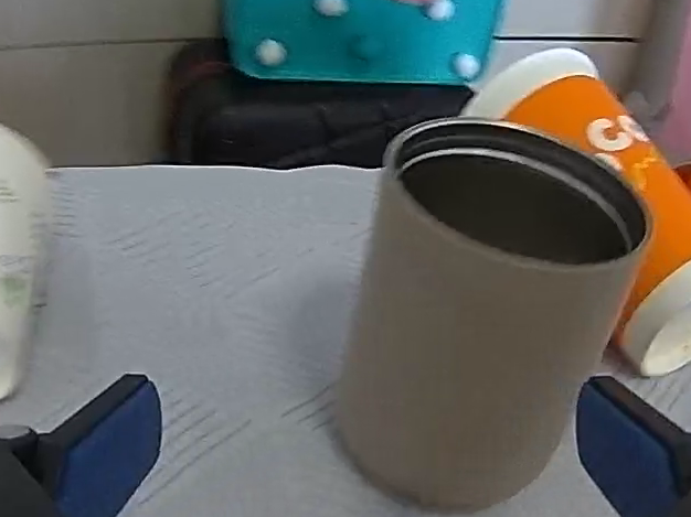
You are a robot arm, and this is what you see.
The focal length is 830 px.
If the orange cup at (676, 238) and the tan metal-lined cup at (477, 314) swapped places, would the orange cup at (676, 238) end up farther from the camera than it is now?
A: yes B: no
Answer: B
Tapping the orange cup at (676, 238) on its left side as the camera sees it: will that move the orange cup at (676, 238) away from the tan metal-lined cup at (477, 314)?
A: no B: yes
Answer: B
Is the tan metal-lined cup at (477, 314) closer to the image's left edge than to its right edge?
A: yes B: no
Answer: B
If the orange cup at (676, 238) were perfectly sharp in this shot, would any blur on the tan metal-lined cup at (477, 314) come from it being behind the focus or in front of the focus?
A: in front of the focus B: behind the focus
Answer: A
